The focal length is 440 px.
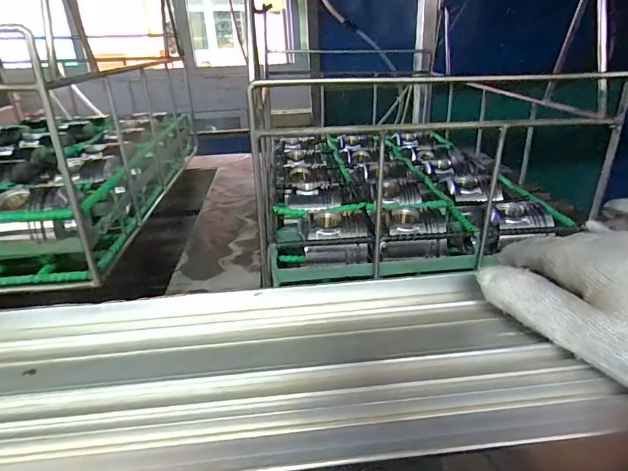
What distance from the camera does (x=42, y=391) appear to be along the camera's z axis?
0.243m

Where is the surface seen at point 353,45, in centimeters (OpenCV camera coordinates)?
(15.1, -71.8, 164.8)

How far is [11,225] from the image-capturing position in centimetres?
59.3

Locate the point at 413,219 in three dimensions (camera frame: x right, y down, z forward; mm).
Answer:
(155, -26, 677)

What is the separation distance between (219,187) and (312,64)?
3.173 ft

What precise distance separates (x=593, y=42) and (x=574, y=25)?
0.201 ft

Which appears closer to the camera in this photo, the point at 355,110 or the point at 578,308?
the point at 578,308

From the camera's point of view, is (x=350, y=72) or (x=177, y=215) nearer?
(x=177, y=215)

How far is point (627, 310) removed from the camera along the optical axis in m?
0.214

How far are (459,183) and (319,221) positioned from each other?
311 mm

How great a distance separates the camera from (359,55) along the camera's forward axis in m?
1.636

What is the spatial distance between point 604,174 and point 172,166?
0.897m

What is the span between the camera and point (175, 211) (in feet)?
4.925

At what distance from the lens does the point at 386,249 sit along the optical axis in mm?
673

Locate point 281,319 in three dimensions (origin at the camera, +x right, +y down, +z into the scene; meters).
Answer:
(-0.021, 0.054, 0.280)

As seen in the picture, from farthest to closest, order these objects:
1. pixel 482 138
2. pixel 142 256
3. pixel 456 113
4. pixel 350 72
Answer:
pixel 350 72, pixel 142 256, pixel 456 113, pixel 482 138

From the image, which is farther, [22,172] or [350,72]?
[350,72]

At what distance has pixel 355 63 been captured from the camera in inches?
66.52

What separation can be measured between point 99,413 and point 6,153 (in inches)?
32.15

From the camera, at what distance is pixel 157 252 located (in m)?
1.499

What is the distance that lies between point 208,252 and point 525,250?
68.4 centimetres

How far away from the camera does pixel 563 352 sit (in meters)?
0.238

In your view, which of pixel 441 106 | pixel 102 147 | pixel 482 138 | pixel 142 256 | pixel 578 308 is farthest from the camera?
pixel 142 256
